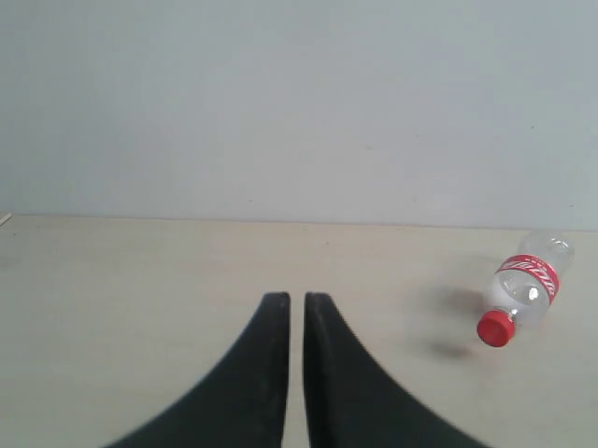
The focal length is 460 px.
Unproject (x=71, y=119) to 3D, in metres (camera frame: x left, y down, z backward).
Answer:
(0.304, -0.112, -0.624)

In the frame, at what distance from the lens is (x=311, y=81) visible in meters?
0.601

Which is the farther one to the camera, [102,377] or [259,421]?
[102,377]

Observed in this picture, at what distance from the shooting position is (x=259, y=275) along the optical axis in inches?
22.30

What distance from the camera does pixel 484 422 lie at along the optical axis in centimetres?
37.7

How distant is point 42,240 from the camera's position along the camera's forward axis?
2.061ft

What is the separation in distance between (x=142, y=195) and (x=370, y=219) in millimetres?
344

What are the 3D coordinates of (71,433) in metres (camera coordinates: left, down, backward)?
(0.171, 0.174, -0.351)

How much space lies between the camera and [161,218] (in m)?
0.704

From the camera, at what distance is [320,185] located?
677mm

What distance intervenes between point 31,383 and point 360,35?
1.656ft

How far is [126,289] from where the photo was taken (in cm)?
52.7

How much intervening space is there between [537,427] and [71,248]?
0.557 metres

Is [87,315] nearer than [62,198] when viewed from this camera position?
Yes

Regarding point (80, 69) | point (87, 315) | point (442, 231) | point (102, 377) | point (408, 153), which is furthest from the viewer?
point (442, 231)

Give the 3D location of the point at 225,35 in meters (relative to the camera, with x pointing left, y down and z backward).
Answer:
(0.089, -0.207, -0.571)

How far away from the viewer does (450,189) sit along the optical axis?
0.683 meters

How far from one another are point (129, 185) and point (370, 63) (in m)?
0.381

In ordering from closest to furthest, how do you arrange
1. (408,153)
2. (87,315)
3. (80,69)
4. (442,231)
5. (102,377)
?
(102,377) < (87,315) < (80,69) < (408,153) < (442,231)

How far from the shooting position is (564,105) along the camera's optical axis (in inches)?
24.45

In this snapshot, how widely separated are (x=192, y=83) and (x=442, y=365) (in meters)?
0.444

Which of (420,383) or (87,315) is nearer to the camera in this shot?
(420,383)

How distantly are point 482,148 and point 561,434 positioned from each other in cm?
38.8
